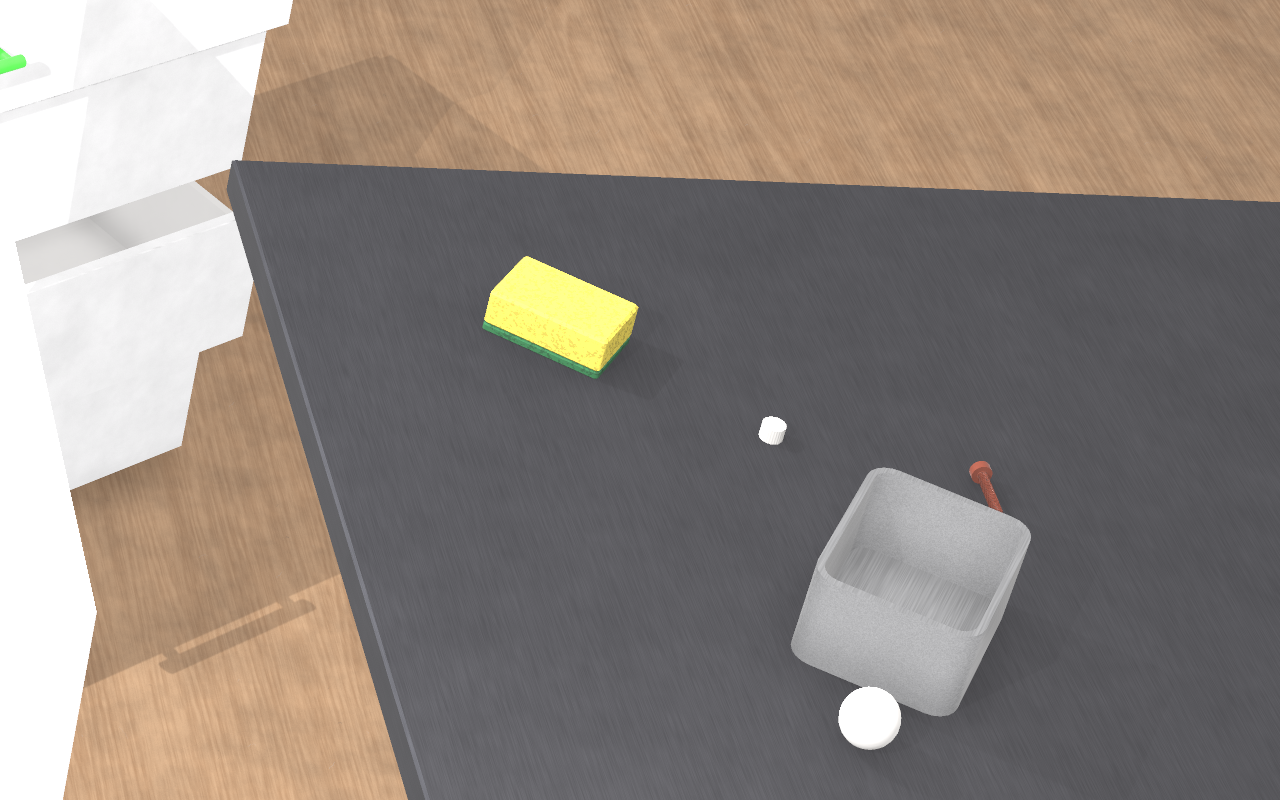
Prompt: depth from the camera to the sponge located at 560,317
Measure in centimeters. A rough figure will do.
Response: ~263 cm

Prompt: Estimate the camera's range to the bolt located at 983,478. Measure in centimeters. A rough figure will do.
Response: ~263 cm

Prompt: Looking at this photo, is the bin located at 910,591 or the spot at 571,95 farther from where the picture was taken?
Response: The spot at 571,95

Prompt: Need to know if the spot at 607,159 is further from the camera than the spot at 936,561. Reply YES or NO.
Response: YES

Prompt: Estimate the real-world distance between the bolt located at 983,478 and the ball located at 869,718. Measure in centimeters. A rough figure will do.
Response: ~32 cm

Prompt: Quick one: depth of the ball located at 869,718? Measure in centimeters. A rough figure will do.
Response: ~235 cm

